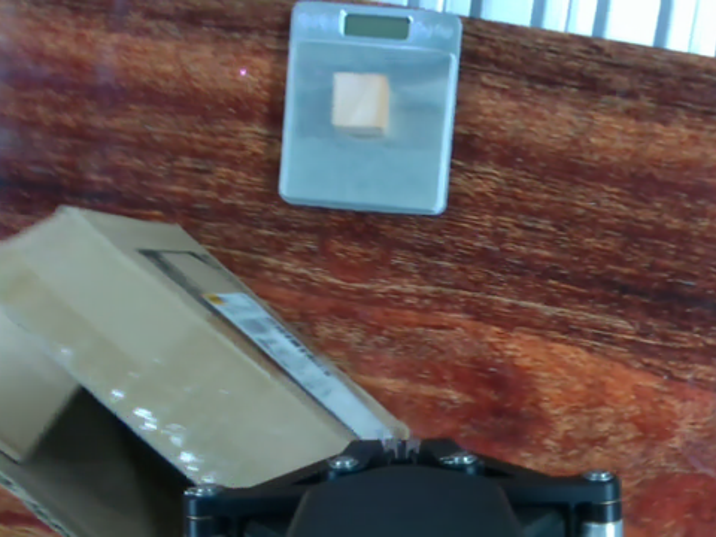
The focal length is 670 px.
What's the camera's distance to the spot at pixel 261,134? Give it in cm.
Roughly 45.4 centimeters from the viewpoint.
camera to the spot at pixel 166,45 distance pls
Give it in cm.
Maybe 45.8 centimeters.
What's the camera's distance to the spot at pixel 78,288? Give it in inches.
Maybe 11.7 inches.
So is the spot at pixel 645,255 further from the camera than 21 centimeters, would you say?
Yes.
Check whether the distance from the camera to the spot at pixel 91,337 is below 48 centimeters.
Yes.
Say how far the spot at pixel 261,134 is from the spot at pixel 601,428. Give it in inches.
~11.7 inches
